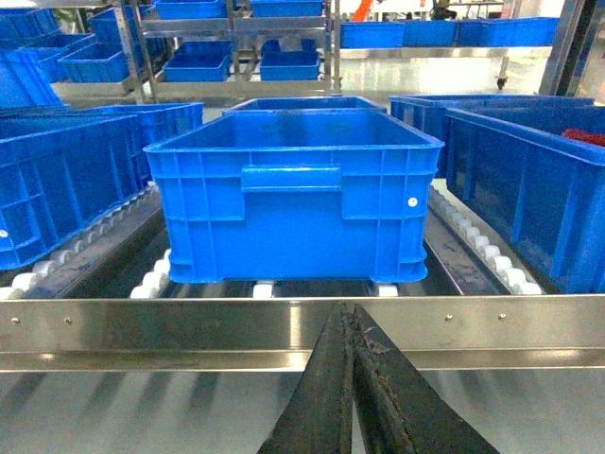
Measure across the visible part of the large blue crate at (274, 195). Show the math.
True span: about 28.5 cm
Edge pixels: (162, 196), (427, 195)
Span in pixels = sqrt((427 - 162)^2 + (196 - 195)^2) = 265 px
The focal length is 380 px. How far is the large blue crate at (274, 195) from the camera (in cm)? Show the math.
Depth = focal length * true span / span in pixels = 380 * 28.5 / 265 = 40.9 cm
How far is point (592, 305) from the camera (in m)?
0.367
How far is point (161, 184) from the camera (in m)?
0.403
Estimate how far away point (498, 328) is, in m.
0.380
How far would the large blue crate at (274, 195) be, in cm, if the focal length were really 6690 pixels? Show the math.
Depth = focal length * true span / span in pixels = 6690 * 28.5 / 265 = 719.5 cm
